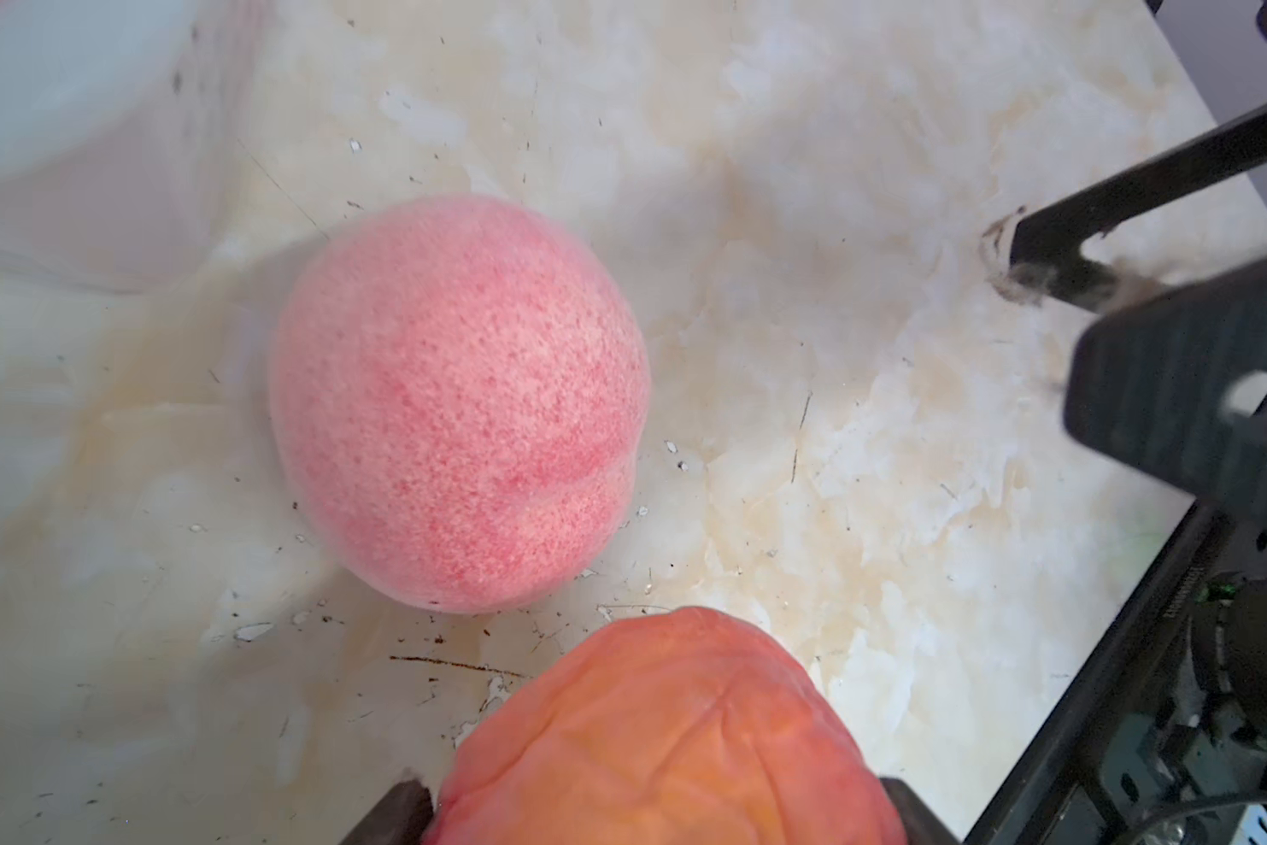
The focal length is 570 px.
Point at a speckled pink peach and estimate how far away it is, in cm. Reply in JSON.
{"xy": [460, 372], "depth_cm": 9.0}
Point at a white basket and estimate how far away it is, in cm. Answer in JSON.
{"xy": [27, 133], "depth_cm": 5.6}
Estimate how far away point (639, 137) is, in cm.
20.6
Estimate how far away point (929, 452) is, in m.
0.229
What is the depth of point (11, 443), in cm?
13.3
